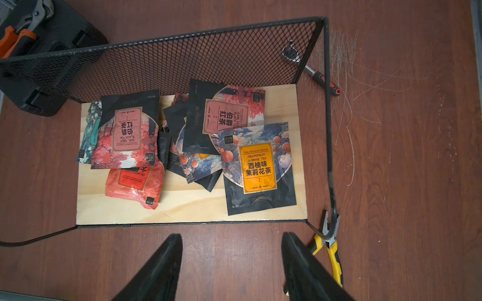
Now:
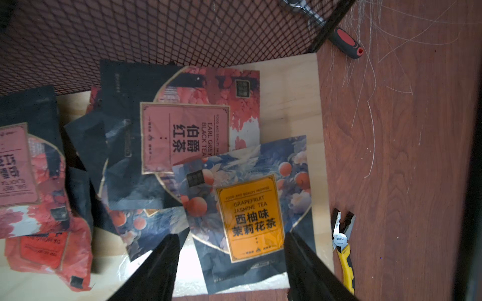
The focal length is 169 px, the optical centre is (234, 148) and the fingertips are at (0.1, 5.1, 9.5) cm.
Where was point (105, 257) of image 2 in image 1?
[166, 192]
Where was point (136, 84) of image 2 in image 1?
[204, 91]
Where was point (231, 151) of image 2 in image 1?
[248, 127]
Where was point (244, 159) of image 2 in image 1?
[255, 131]
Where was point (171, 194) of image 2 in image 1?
[215, 147]
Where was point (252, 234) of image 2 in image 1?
[257, 176]
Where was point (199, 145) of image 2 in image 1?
[232, 122]
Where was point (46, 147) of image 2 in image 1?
[149, 120]
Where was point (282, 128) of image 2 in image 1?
[276, 120]
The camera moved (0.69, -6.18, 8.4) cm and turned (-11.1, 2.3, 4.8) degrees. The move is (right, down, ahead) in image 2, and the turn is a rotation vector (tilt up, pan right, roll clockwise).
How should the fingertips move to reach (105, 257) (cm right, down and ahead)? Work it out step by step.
In image 1: (166, 192)
Lens distortion: small
Corrected for the turn = (166, 192) rotated by (11.1, -2.3, -4.8) degrees = (163, 164)
Parallax in y = 164 - 257 = -93 px
Pixels from centre = 164 - 148 = 16 px
Depth = (focal length * move down - pixels from centre * move ahead) / parallax = (169 * (-6.18) - 16 * 8.4) / (-93) = (-1044.42 - 134.4) / (-93) = -1178.82 / (-93) = 12.7 cm
Right of the camera: about -9.8 cm
Down from the camera: about 7.7 cm
From the fingertips = (right, down, depth) - fingertips = (-9.8, 7.7, 12.7) - (0.1, 5.1, 9.5) = (-9.9, 2.6, 3.2) cm
Between the fingers? no
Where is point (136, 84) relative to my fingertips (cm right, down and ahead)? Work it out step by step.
In image 1: (204, 91)
Lens distortion: small
Corrected for the turn = (204, 91) rotated by (11.1, -2.3, -4.8) degrees = (187, 54)
Parallax in x = 187 - 136 = 51 px
Pixels from centre = 187 - 234 = -47 px
Depth = (focal length * move right - pixels from centre * move ahead) / parallax = (169 * 0.69 - (-47) * 8.4) / 51 = (116.61 - (-394.8)) / 51 = 511.41 / 51 = 10.0 cm
Right of the camera: about -5.8 cm
Down from the camera: about -3.5 cm
From the fingertips = (right, down, depth) - fingertips = (-5.8, -3.5, 10.0) - (0.1, 5.1, 9.5) = (-5.9, -8.6, 0.5) cm
Between the fingers? no
